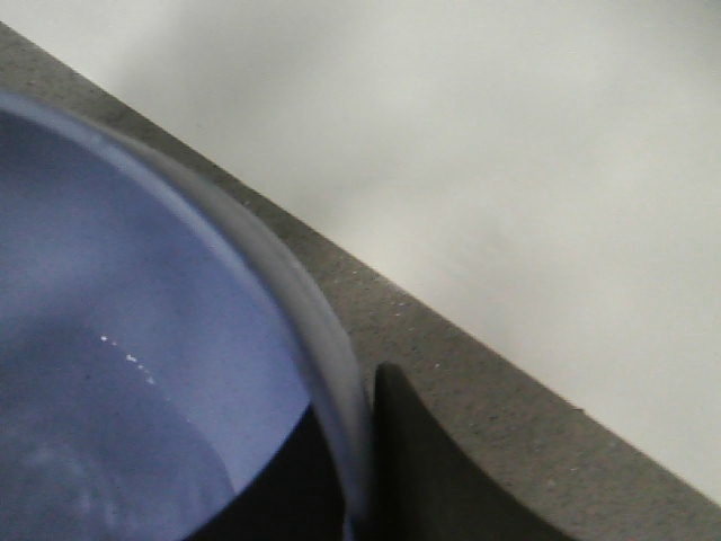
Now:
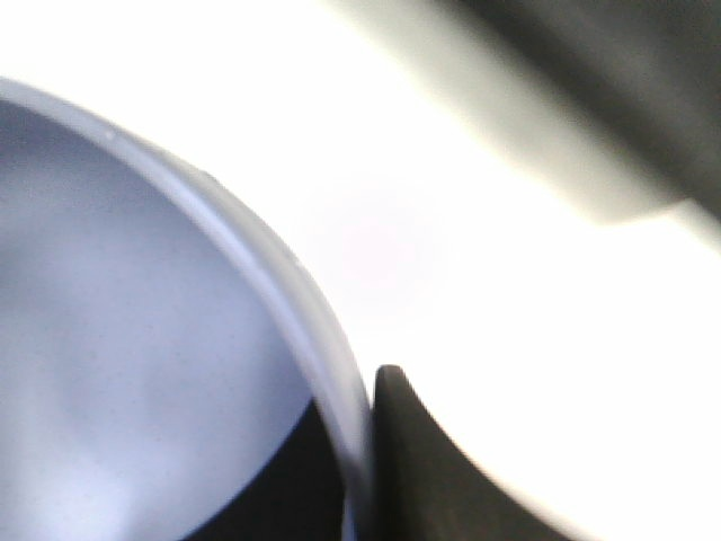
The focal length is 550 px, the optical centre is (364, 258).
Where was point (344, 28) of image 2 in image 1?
out of view
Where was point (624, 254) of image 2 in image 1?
out of view
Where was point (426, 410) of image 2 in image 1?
on the gripper
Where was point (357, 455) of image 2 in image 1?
moved
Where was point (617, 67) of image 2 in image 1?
out of view
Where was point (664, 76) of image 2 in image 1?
out of view
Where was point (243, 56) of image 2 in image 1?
out of view
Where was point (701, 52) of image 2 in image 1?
out of view
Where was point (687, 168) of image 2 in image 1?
out of view
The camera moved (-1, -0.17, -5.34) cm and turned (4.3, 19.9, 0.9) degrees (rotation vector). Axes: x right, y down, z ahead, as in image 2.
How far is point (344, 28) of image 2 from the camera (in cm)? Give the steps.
In image 1: out of view, so can't triangulate
Estimated depth ≈ 27.7 cm
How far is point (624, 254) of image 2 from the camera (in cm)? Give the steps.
In image 1: out of view, so can't triangulate
Estimated depth ≈ 34.1 cm
